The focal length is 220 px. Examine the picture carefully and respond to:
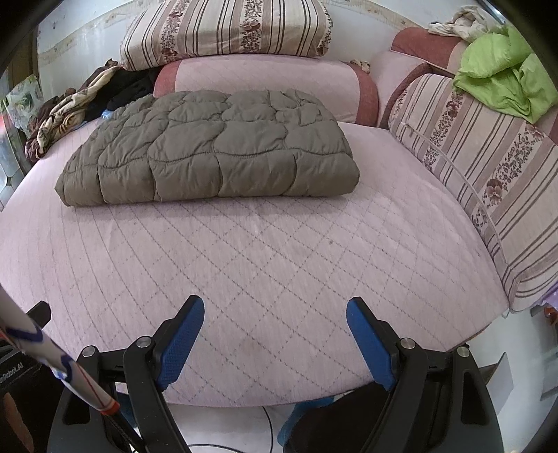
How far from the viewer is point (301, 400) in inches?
6.90

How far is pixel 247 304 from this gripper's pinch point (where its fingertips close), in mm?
99

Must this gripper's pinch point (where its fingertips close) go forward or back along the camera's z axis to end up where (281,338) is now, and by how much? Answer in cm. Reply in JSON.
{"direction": "forward", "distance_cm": 7.2}

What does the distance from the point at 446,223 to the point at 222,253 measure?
0.442 meters

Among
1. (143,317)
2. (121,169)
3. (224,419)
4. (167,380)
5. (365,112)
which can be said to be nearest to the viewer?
(167,380)

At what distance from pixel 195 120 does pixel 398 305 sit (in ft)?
1.326

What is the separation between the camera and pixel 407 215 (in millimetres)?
347

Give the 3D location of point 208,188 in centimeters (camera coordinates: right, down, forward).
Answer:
(-9.2, -7.0, 27.4)

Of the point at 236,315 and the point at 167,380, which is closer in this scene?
the point at 167,380

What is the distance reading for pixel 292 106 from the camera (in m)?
0.380

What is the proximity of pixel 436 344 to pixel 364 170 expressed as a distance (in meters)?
0.373

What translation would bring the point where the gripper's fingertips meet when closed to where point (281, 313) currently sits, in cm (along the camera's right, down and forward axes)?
(0.5, 4.1, 8.8)

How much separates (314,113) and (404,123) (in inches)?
18.53

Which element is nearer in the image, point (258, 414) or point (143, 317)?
point (143, 317)

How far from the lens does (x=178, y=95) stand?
355 millimetres

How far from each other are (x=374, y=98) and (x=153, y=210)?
32.13 inches

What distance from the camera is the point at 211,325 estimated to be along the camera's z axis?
19.8cm

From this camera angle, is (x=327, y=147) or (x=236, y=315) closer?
(x=236, y=315)

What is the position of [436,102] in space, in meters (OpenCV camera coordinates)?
(0.501, -0.429, 0.421)

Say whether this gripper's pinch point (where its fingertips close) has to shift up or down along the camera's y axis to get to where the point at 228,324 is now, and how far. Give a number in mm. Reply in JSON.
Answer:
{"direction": "down", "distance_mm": 49}

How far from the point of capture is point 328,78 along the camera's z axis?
566mm

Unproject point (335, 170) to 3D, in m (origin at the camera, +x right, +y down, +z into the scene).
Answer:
(0.084, -0.099, 0.284)

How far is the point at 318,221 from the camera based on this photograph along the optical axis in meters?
0.312

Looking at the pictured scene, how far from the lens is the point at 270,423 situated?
440 mm

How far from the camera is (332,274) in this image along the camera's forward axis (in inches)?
10.01

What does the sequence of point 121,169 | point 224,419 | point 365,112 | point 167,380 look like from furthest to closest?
1. point 365,112
2. point 224,419
3. point 121,169
4. point 167,380

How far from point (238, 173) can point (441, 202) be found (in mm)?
467
